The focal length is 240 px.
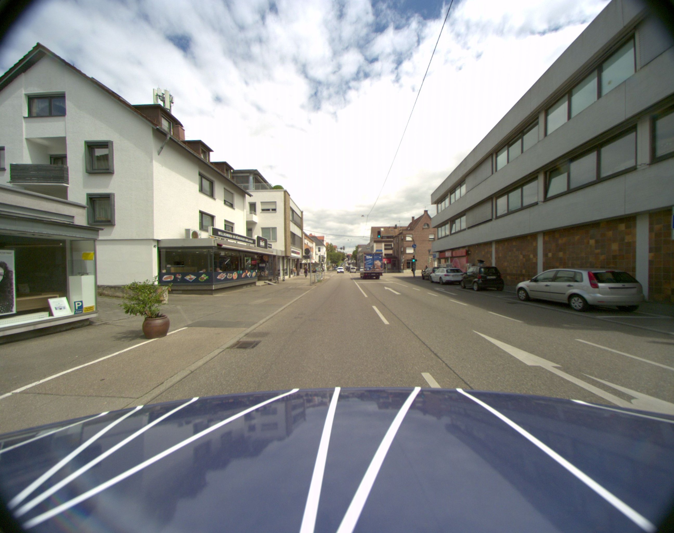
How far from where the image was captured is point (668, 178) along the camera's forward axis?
25.5 ft

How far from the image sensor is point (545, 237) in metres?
14.0

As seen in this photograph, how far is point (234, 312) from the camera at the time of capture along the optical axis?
8871mm

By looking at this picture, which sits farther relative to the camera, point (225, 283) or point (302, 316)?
point (225, 283)

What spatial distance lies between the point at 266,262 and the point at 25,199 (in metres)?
16.8

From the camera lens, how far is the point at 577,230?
11.8 m

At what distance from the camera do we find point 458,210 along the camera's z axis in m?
25.5

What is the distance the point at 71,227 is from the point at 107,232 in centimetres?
805

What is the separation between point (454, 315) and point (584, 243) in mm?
8985

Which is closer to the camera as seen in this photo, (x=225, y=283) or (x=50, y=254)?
(x=50, y=254)

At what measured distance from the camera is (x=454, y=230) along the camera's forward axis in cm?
2942

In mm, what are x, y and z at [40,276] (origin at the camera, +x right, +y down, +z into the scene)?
(-7732, 184, 6141)

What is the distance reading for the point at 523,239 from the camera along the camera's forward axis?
15.9 metres

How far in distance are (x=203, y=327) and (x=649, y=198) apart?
15385mm

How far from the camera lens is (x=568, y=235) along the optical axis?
1238 cm

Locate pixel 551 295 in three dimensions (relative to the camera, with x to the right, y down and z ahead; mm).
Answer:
(8056, 987, 8929)

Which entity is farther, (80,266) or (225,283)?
(225,283)

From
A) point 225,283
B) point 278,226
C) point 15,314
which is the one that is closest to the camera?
point 15,314

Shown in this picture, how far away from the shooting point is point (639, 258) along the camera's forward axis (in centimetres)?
914

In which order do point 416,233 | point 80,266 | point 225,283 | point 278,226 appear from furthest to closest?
point 416,233 > point 278,226 > point 225,283 > point 80,266

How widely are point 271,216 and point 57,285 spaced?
23629mm

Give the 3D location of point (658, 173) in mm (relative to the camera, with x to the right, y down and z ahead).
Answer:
(10890, -3230, 8049)

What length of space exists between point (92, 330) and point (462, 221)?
2937cm
